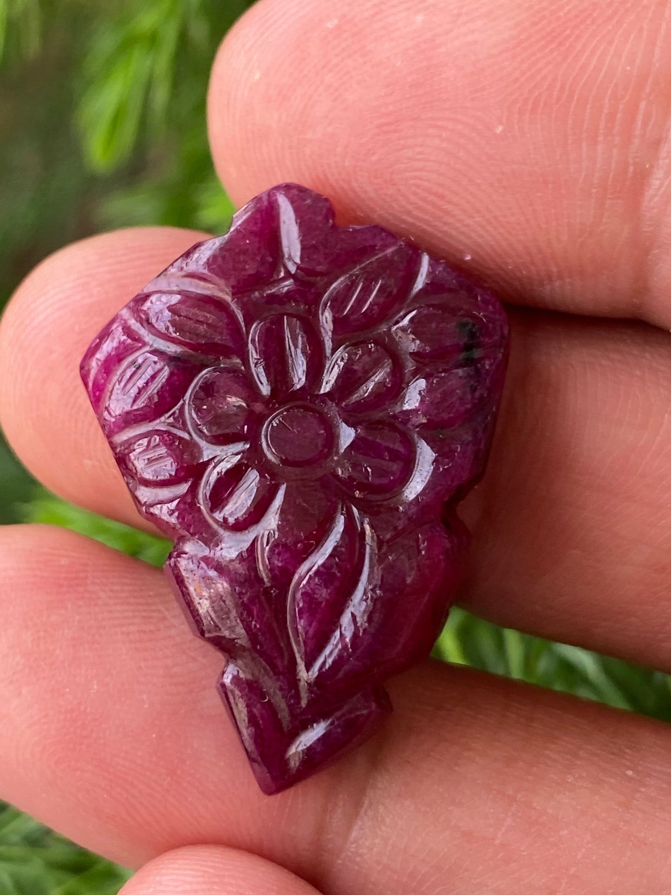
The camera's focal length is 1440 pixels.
[request] distance camera the carved ruby gemstone at (305, 456)
Measure in cm.
[reply] about 7.6 centimeters
[request] Give me the range from the camera to point (543, 306). Measure in cm.
[reply] about 8.4 centimeters
[request] Give the depth of point (299, 532) relative to the camera. Measure in cm.
[reply] about 7.6 centimeters
